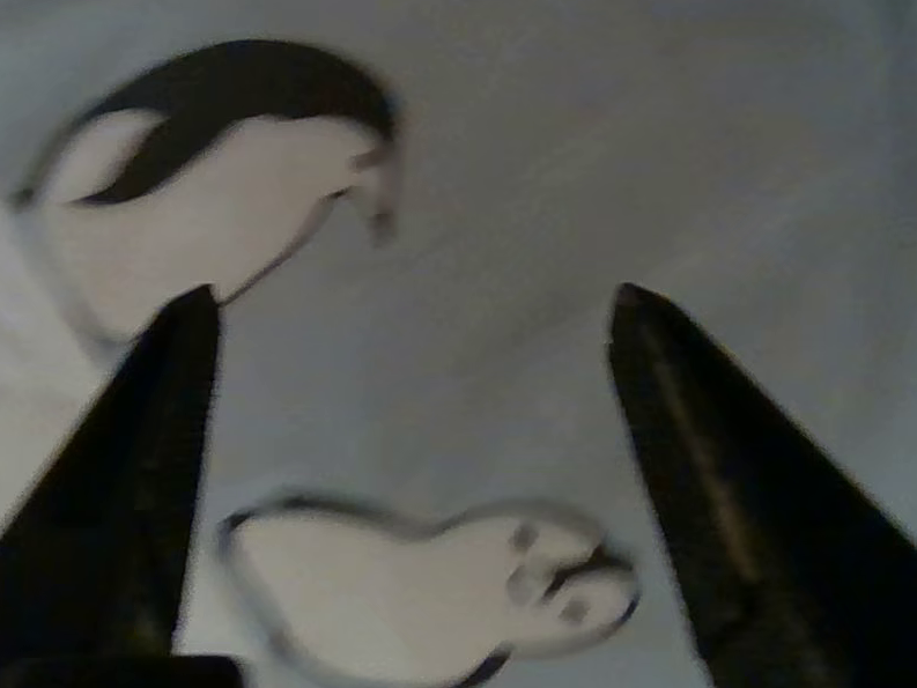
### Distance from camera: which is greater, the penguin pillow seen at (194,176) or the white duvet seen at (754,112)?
penguin pillow

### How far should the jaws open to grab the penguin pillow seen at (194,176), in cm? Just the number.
5.4

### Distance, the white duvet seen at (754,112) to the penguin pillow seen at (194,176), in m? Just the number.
0.122

